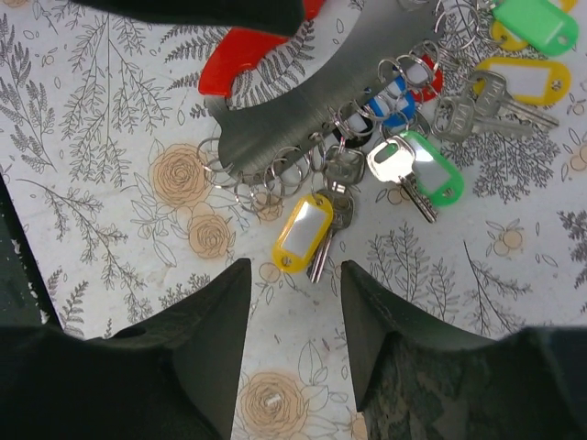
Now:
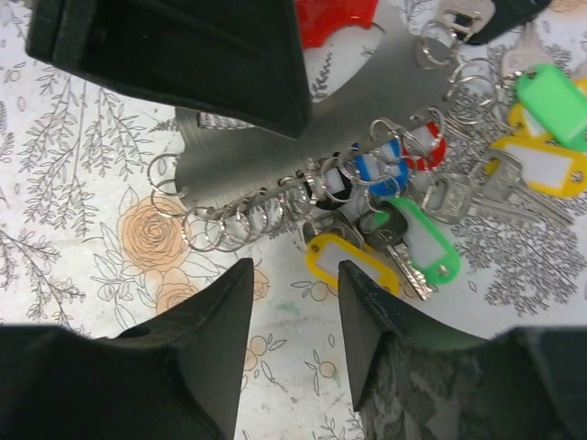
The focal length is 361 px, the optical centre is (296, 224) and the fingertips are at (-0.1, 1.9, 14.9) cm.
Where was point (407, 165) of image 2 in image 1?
[413, 96]
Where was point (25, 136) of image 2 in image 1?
[63, 109]
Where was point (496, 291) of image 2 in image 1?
[482, 184]
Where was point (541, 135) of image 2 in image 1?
[523, 42]
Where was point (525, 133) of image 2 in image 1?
[510, 43]
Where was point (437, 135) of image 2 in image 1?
[433, 64]
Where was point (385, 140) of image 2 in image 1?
[391, 79]
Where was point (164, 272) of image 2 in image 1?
[192, 207]
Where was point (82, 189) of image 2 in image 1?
[115, 146]
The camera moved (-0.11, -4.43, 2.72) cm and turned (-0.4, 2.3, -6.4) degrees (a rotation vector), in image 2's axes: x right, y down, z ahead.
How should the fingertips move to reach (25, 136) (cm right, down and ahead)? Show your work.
Same point in image 1: (63, 109)
Lens distortion: small
Corrected for the turn = (63, 109) rotated by (0.4, -2.3, 6.4) degrees = (56, 76)
Disparity in y = 76 - 136 = -60 px
Pixels from centre = 76 - 224 = -148 px
Depth = (focal length · move down - pixels from centre · move ahead) / disparity = (361 · (-4.43) - (-148) · 2.72) / (-60) = (-1599.23 - (-402.56)) / (-60) = -1196.67 / (-60) = 19.9 cm
Right of the camera ≈ -15.2 cm
Down from the camera ≈ -5.0 cm
Offset = (right, down, depth) - fingertips = (-15.2, -5.0, 19.9) - (-0.1, 1.9, 14.9) = (-15.1, -6.9, 5.0) cm
Between the fingers? no
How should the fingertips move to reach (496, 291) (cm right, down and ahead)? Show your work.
Same point in image 1: (482, 184)
Lens distortion: small
Corrected for the turn = (482, 184) rotated by (0.4, -2.3, 6.4) degrees = (467, 202)
Disparity in y = 202 - 291 = -89 px
Pixels from centre = 202 - 224 = -22 px
Depth = (focal length · move down - pixels from centre · move ahead) / disparity = (361 · (-4.43) - (-22) · 2.72) / (-89) = (-1599.23 - (-59.84)) / (-89) = -1539.39 / (-89) = 17.3 cm
Right of the camera = (x - centre x) · depth / focal length = (496 - 296) · 17.3 / 361 = 9.6 cm
Down from the camera = (y - centre y) · depth / focal length = (291 - 224) · 17.3 / 361 = 3.2 cm
Offset = (right, down, depth) - fingertips = (9.6, 3.2, 17.3) - (-0.1, 1.9, 14.9) = (9.7, 1.3, 2.4) cm
Between the fingers? no
